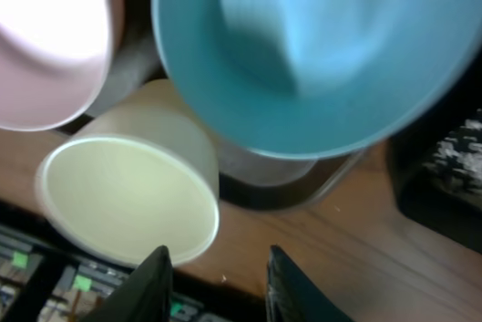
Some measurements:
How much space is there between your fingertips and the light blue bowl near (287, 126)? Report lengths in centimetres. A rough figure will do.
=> 9 cm.
